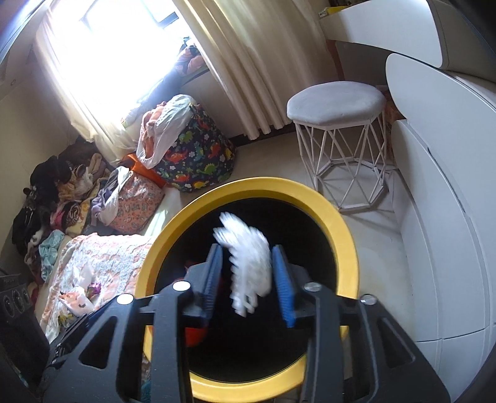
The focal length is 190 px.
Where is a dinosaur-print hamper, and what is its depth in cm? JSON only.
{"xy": [200, 158], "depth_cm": 108.5}
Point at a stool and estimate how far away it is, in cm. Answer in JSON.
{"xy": [329, 107], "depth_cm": 47.1}
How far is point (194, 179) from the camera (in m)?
1.174
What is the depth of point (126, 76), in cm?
139.3
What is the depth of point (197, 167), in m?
1.110
